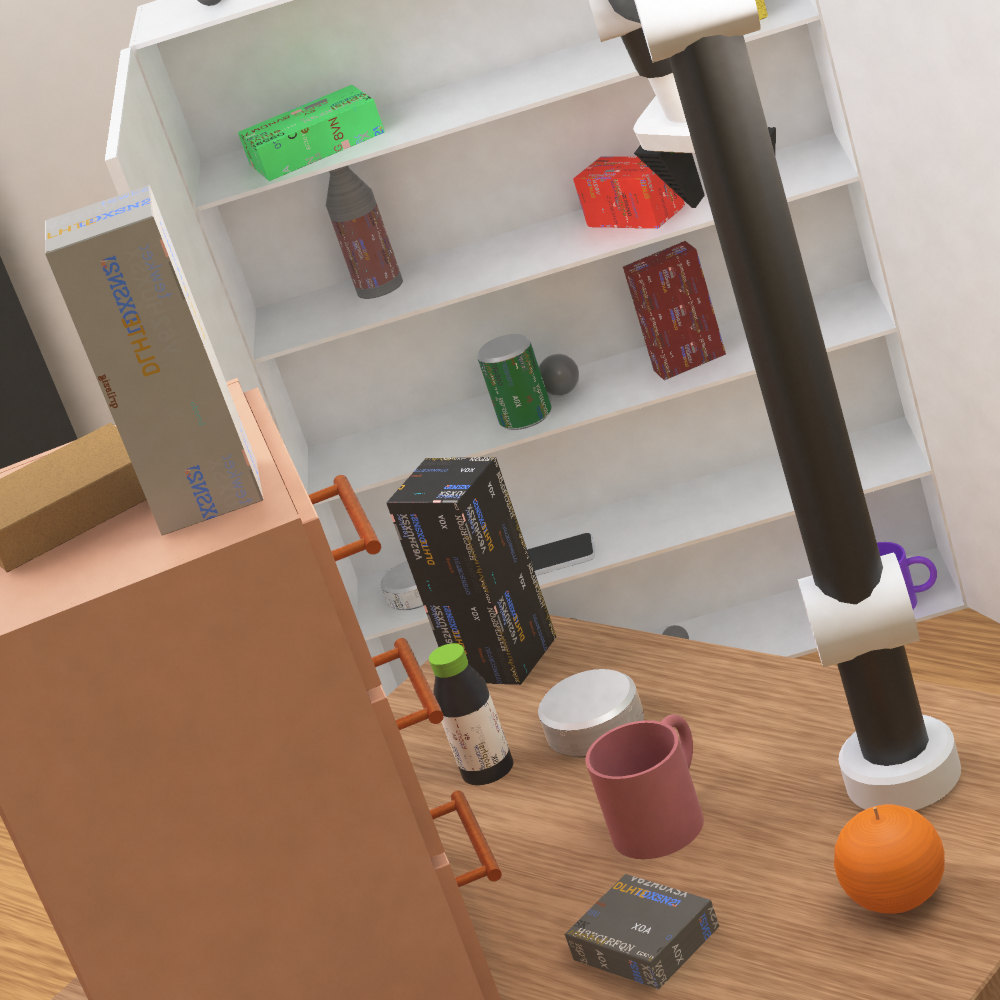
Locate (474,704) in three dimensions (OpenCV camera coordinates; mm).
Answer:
(-21, 168, 2090)

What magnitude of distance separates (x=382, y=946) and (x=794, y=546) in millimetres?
1955

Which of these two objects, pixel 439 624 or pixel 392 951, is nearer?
pixel 392 951

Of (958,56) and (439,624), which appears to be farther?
(958,56)

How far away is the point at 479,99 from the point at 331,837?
166.0cm

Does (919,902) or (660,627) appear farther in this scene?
(660,627)

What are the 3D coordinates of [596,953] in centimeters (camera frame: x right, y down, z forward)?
(7.1, 33.1, 186.0)

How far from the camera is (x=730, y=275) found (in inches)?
69.08

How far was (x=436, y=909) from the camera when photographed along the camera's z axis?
1792mm

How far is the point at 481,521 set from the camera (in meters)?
2.188

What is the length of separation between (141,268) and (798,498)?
0.513 m

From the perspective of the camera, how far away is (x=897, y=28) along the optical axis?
118.00 inches

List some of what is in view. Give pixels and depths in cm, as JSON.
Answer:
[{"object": "can", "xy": [587, 709], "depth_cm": 211.2}]

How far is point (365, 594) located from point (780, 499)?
1.967 ft

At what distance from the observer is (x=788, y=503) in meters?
3.465

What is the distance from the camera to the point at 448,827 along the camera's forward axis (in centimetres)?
208.5

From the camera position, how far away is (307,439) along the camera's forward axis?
11.602ft

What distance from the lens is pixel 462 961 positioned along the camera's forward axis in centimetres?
181.5
